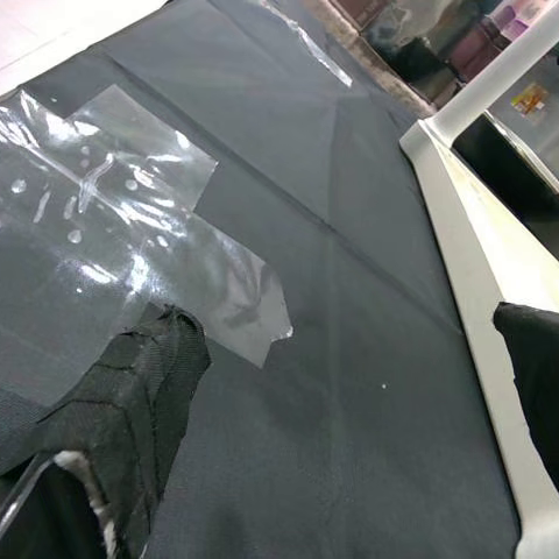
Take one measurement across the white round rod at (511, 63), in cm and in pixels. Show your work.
Real size ~ 3.8 cm
Opposite edges: (500, 52), (522, 75)
Apparent size = sqrt((522 - 500)**2 + (75 - 52)**2) = 32 px
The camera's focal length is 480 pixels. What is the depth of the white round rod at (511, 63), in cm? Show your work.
Distance = focal length * real size / apparent size = 480 * 3.8 / 32 = 57.0 cm
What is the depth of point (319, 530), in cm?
15.8
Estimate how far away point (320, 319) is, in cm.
22.4
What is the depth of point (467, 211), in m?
0.42
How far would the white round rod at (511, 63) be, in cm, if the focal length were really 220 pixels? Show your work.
Distance = focal length * real size / apparent size = 220 * 3.8 / 32 = 26.1 cm
